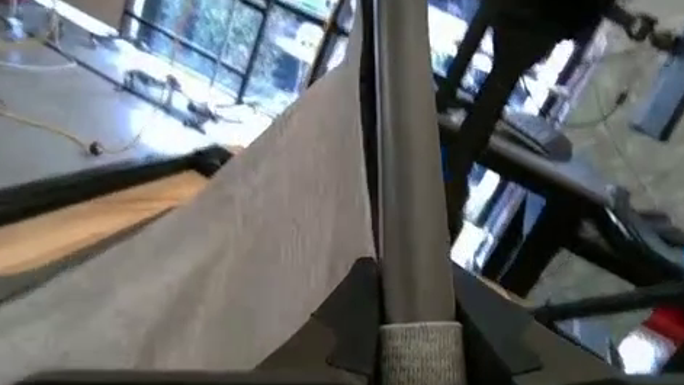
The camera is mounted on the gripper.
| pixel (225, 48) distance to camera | 344.8 cm. |
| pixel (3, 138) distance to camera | 211.8 cm. |
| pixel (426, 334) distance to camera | 7.5 cm. |
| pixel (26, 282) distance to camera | 41.0 cm. |
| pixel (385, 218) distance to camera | 9.4 cm. |
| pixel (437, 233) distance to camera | 8.9 cm. |
